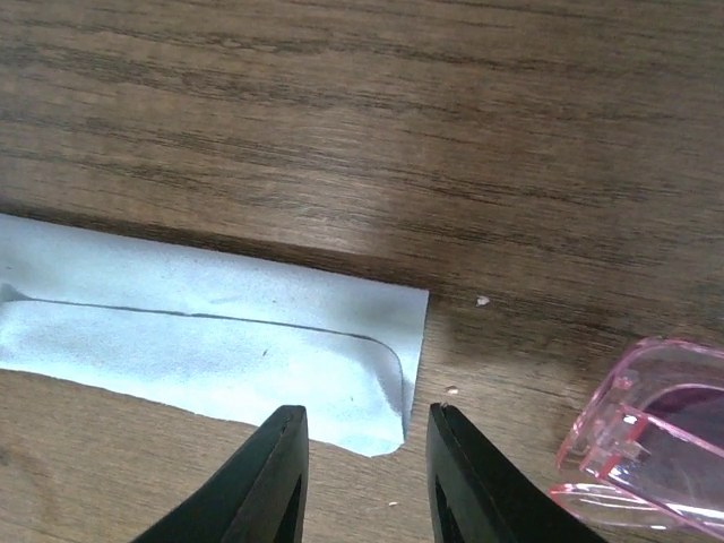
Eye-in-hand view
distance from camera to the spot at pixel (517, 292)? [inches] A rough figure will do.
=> 4
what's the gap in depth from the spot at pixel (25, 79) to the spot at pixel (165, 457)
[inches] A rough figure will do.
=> 2
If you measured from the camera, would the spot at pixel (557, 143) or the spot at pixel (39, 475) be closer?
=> spot at pixel (557, 143)
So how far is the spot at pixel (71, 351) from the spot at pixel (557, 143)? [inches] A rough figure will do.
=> 6
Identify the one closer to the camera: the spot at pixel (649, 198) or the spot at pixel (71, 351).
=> spot at pixel (649, 198)
